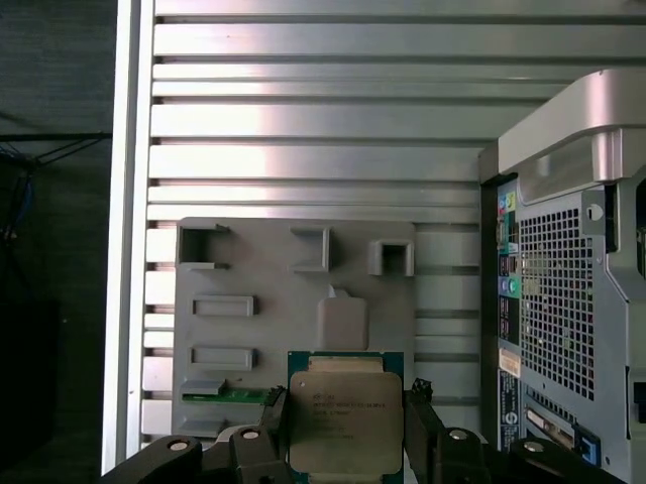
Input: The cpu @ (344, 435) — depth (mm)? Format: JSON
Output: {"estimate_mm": 151}
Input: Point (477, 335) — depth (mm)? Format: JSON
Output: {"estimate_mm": 363}
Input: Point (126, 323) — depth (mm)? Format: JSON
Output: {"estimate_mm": 377}
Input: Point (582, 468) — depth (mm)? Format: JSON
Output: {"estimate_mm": 97}
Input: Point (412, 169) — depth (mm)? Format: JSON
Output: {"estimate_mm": 370}
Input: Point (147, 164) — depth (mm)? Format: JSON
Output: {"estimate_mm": 377}
